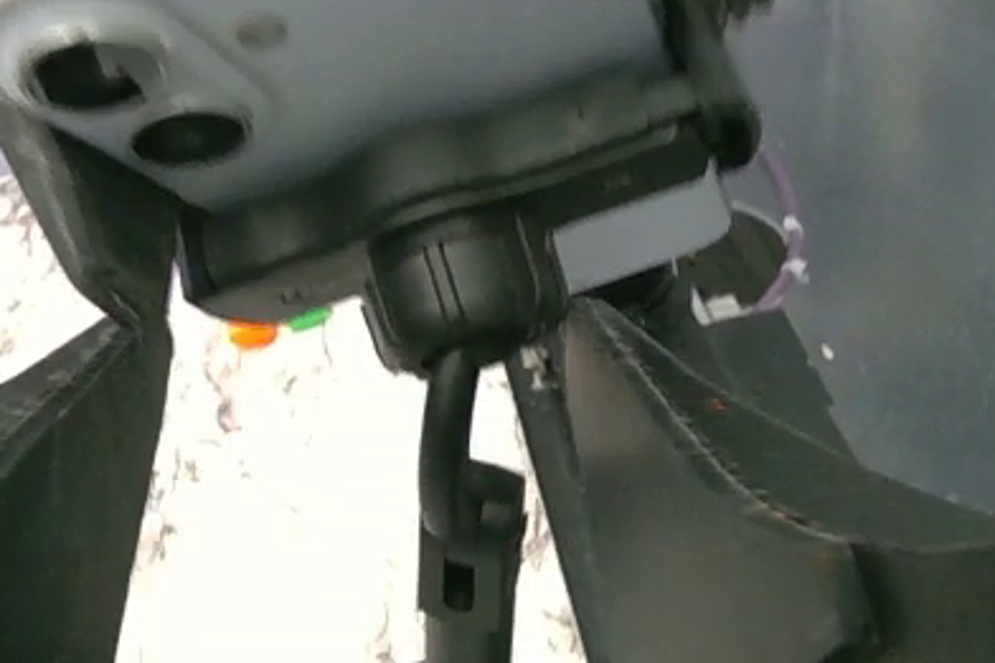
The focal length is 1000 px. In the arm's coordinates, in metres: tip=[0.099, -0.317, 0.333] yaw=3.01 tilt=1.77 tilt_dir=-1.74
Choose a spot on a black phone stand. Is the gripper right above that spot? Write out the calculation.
Black phone stand: pixel (468, 593)
Where the gripper would land: (367, 323)
Error right in the image ≈ 0.006 m
Error up in the image ≈ -0.018 m
Image right, in the arm's axes = (cos(yaw), sin(yaw)) = (cos(3.01), sin(3.01)) = (-0.991, 0.131)
Image up, in the arm's axes = (-sin(yaw), cos(yaw)) = (-0.131, -0.991)
Move = error right · image right + error up · image up = 0.006 · (-0.991, 0.131) + (-0.018) · (-0.131, -0.991) = (-0.004, 0.019) m
Target = tip + move = (0.099, -0.317) + (-0.004, 0.019) = (0.095, -0.298) m
Distance to move = √((-0.004)² + 0.019²) = 0.019 m
Lined up (within 0.02 m)? 0.019 < 0.02, so yes
